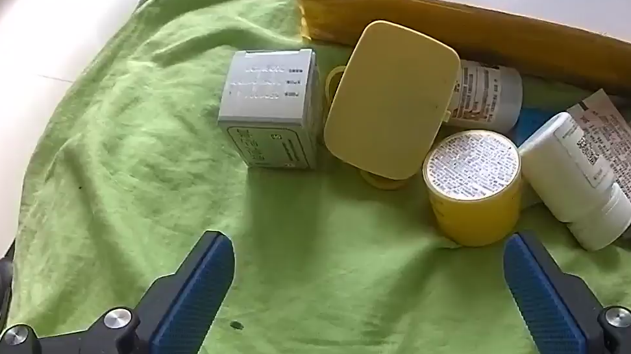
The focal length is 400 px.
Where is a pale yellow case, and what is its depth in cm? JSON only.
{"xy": [388, 101], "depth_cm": 16.4}
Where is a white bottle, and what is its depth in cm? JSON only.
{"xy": [576, 182], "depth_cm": 14.7}
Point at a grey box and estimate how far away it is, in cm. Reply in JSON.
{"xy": [271, 107], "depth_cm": 14.2}
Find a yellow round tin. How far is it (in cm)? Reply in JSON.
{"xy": [472, 185], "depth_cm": 14.7}
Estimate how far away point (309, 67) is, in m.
0.149
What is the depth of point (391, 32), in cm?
16.1
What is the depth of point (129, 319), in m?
0.065
